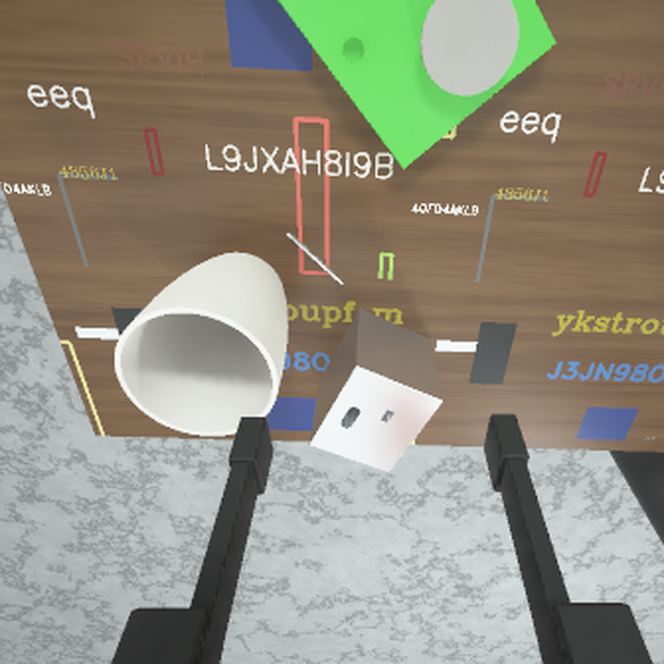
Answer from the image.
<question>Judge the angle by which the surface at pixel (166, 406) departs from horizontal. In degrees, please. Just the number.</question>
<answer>89</answer>
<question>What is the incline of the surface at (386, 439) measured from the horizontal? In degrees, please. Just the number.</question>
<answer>0</answer>
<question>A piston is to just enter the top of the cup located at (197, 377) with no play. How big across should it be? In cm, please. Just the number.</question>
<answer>6.9</answer>
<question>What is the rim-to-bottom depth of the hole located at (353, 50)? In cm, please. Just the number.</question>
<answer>0.4</answer>
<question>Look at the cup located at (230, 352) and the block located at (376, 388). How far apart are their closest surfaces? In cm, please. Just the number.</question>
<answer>3.4</answer>
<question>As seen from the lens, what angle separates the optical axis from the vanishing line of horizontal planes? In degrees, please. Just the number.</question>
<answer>58</answer>
